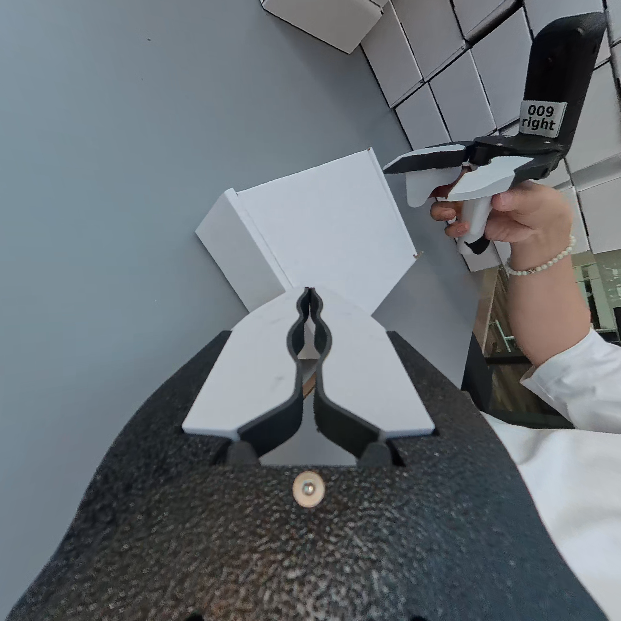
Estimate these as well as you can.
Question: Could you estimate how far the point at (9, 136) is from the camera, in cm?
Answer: 11.9 centimeters.

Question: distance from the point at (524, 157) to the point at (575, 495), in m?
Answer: 0.370 meters.

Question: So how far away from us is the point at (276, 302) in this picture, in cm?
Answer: 11.1 centimeters.

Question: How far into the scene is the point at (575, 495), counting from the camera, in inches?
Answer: 11.7 inches.

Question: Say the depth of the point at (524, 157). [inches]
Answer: 9.1 inches.

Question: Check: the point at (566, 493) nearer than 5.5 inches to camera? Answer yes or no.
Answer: No.

